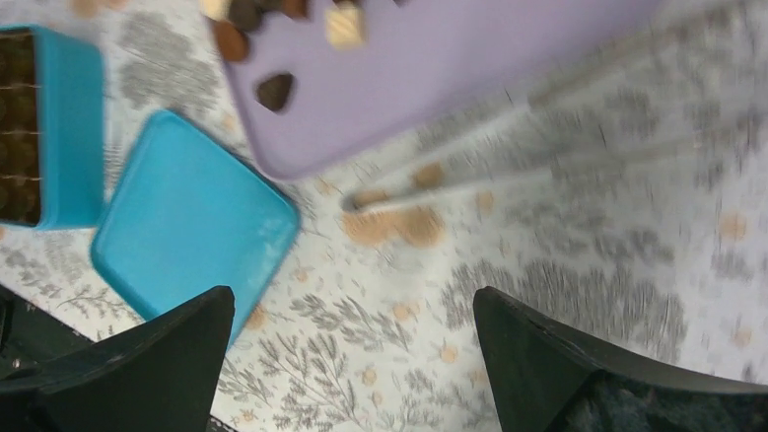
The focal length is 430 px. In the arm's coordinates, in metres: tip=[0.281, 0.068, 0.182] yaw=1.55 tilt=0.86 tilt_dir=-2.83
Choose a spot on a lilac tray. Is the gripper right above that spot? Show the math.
Lilac tray: at (449, 48)
Spot straight below the gripper: (442, 247)
Error right in the image ≈ 0.005 m
Error up in the image ≈ 0.141 m
Image right, in the arm's axes = (cos(yaw), sin(yaw)) = (cos(1.55), sin(1.55)) = (0.021, 1.000)
Image up, in the arm's axes = (-sin(yaw), cos(yaw)) = (-1.000, 0.021)
Move = error right × image right + error up × image up = 0.005 × (0.021, 1.000) + 0.141 × (-1.000, 0.021) = (-0.141, 0.008) m
New position = tip + move = (0.281, 0.068) + (-0.141, 0.008) = (0.140, 0.076) m
Distance to move = √((-0.141)² + 0.008²) = 0.141 m
Lined up (within 0.02 m)? 0.141 ≥ 0.02, so no
